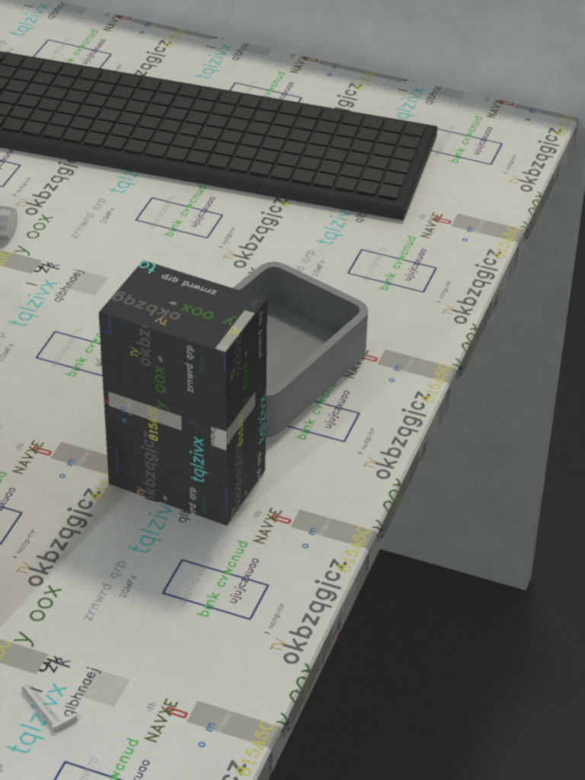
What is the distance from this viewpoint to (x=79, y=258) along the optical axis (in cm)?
171.7

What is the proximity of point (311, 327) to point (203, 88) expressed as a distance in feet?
1.084

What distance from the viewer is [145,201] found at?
1.777 m

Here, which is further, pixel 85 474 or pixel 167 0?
pixel 167 0

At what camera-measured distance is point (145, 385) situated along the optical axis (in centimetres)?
143.4

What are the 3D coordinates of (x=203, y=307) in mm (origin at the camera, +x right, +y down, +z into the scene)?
(-61, -56, 1414)

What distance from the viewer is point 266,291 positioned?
1.660 metres

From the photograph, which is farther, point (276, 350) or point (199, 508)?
point (276, 350)

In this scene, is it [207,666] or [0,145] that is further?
[0,145]

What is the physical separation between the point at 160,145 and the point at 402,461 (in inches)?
16.76

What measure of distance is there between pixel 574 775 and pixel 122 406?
0.860m

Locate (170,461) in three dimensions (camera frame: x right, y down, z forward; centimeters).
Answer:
(-8.7, 5.1, 147.3)

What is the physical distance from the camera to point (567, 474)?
96.06 inches

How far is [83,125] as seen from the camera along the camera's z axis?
1830 millimetres

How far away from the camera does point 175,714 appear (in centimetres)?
136.1

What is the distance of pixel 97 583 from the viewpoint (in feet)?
4.748

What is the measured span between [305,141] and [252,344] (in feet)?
1.439
